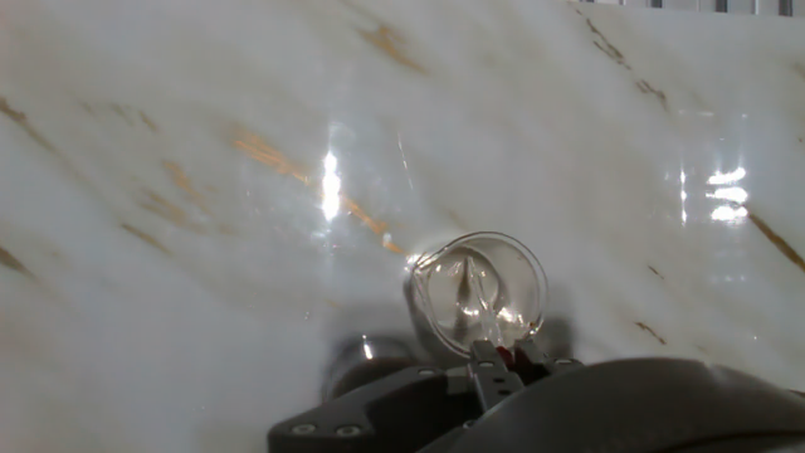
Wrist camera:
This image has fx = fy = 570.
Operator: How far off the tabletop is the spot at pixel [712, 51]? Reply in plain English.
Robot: It's 0.0 centimetres up.
